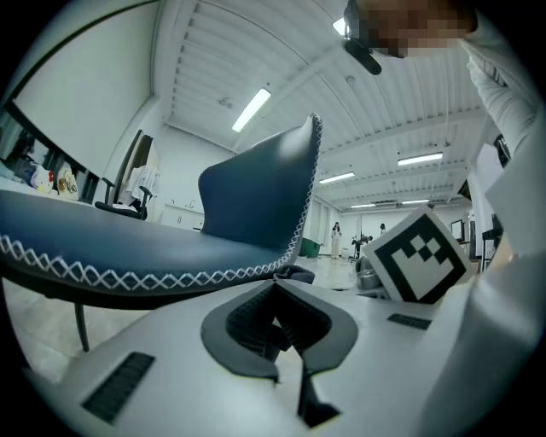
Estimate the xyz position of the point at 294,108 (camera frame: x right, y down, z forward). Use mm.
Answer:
(417, -2202, 2099)

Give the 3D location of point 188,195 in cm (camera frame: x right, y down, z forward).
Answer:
(-210.9, -57.8, 279.6)

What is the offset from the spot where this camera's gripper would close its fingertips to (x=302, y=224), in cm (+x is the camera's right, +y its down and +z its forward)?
(4.1, -4.4, 10.8)

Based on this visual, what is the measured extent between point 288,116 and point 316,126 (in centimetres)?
295.9

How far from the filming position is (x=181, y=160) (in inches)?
105.22

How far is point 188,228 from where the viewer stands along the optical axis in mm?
2392

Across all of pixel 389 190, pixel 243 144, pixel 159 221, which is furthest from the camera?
pixel 389 190

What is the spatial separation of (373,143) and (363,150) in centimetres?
58.0

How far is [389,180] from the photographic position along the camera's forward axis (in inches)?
133.12

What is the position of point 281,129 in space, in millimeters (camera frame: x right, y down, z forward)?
(171, -2129, 2701)

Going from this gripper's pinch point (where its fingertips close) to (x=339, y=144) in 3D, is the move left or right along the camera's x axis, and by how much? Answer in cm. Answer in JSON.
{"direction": "right", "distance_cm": 168.4}

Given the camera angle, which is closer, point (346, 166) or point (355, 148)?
point (355, 148)

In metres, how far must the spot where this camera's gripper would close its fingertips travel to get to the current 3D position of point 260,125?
3.43

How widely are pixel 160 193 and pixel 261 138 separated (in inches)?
112.52

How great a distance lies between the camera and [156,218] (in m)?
2.31

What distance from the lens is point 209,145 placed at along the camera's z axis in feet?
10.19

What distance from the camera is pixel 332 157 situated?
3123mm

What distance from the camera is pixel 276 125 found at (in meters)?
2.61

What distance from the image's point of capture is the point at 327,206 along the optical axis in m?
6.19

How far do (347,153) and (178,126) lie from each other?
4.39 m

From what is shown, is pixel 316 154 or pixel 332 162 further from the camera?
pixel 332 162

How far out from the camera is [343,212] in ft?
22.20

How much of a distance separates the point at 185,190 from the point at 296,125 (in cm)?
304.9

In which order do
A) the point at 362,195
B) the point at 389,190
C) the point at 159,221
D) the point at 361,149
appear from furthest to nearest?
the point at 362,195 → the point at 389,190 → the point at 361,149 → the point at 159,221

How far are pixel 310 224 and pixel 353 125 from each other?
4055mm

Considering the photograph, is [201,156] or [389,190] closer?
[201,156]
